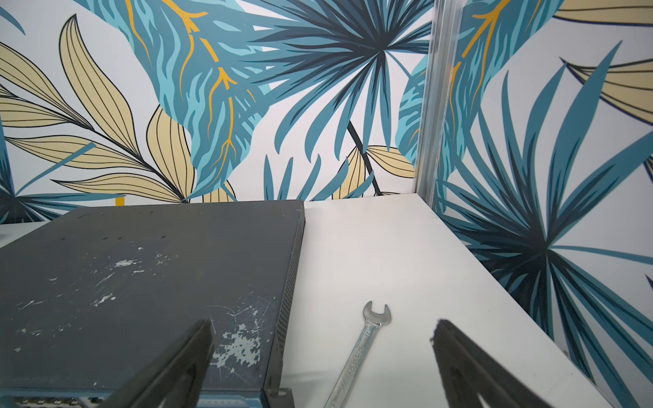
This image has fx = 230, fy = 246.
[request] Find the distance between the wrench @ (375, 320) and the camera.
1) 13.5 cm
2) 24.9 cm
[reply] 2
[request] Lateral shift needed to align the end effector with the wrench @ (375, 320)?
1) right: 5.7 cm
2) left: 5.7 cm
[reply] 1
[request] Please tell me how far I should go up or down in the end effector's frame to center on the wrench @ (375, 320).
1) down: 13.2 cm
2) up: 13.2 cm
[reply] 1
